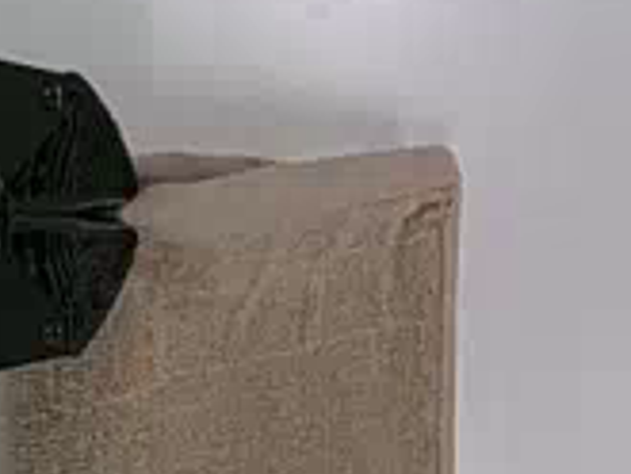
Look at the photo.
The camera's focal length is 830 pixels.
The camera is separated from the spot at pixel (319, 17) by 30.0 centimetres.
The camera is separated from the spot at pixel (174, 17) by 27.3 centimetres.
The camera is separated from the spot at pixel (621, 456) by 39.4 centimetres.
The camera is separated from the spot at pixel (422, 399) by 30.1 centimetres.
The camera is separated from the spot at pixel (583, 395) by 37.9 centimetres.
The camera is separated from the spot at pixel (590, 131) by 37.5 centimetres.
